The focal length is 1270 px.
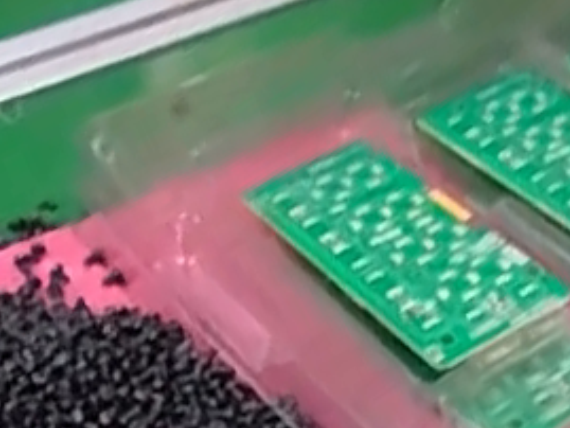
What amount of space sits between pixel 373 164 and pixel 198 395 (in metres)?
0.100

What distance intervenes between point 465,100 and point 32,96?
0.537ft

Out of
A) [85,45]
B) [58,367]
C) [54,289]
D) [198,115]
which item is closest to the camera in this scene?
[58,367]

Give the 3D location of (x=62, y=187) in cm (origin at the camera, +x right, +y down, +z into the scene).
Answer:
(-7.3, -0.9, 42.0)

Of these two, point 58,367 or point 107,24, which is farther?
point 107,24

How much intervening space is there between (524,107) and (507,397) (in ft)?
0.406

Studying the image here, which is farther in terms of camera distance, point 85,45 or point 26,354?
point 85,45

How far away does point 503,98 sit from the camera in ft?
1.386

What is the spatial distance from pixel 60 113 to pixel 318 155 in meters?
0.111

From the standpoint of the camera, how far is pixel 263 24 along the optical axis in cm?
50.8

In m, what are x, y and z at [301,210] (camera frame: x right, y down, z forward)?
(0.005, -0.001, 0.373)

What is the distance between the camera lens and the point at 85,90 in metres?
0.478

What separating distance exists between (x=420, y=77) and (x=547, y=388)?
0.138 meters

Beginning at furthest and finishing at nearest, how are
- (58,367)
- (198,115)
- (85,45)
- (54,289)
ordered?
(85,45) → (198,115) → (54,289) → (58,367)

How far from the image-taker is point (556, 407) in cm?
32.9

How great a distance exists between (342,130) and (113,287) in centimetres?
9.1

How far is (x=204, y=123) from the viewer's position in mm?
444

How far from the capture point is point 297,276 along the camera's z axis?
36.0cm

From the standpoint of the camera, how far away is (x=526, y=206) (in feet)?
1.226

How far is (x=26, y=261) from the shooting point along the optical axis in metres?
0.386

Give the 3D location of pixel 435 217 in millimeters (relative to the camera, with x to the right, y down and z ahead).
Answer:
(44, 1, 371)

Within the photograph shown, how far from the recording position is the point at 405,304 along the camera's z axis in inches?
13.44

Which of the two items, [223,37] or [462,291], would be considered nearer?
[462,291]
